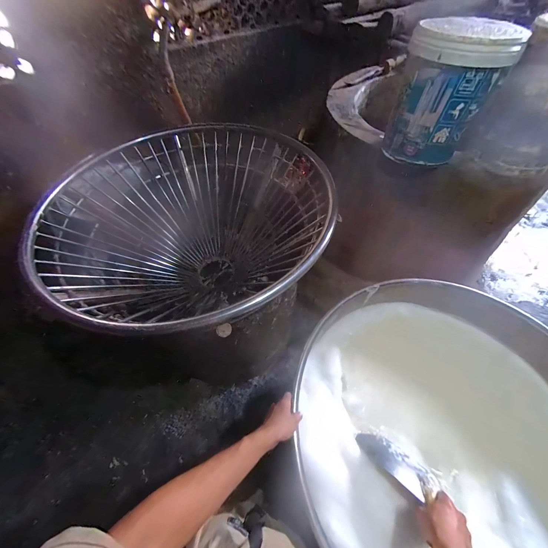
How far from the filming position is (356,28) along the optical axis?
155.8cm

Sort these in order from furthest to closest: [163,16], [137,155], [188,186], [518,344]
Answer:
[163,16]
[188,186]
[137,155]
[518,344]

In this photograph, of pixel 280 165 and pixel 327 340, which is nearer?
pixel 327 340

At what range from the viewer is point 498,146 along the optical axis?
0.88 meters

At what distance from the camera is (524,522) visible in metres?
0.53

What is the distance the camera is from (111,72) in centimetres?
108.7

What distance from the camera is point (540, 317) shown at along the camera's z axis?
148.5cm

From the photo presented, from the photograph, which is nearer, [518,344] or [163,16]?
[518,344]

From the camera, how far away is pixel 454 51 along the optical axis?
660mm

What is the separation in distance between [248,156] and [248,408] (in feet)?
4.07

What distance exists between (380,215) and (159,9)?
1.39m

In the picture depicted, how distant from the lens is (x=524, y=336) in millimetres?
713

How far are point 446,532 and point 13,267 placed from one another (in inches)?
37.54

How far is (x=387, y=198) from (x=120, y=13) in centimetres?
138.8

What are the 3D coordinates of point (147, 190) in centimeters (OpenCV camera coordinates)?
(-51.5, -34.0, 100.8)

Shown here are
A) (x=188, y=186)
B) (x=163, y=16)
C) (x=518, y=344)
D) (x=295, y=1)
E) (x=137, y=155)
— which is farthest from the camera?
(x=295, y=1)

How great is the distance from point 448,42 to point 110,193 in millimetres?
1127

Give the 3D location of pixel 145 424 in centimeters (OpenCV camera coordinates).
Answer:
(-36.9, 43.3, 71.1)

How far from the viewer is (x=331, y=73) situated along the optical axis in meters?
1.75

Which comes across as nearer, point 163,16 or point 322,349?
point 322,349

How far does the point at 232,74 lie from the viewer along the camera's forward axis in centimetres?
155.4

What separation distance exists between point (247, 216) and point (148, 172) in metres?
0.43

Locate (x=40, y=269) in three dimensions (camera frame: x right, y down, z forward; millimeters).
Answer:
(-608, -11, 646)
